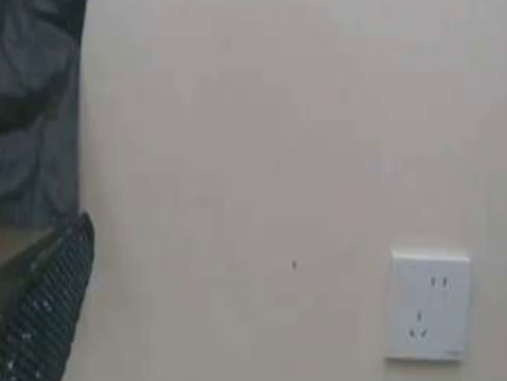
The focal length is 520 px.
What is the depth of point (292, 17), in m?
0.532
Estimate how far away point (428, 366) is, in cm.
59.8
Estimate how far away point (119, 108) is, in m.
0.535
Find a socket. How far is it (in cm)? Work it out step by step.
Position in the image: (427, 305)
Edge pixels: (386, 304), (469, 305)
Span in the image = √((469 − 386)² + (305 − 304)²) = 83 px
Real span ≈ 9.6 cm
Distance from the camera = focal length × real span / span in the image = 520 × 9.6 / 83 = 60.1 cm
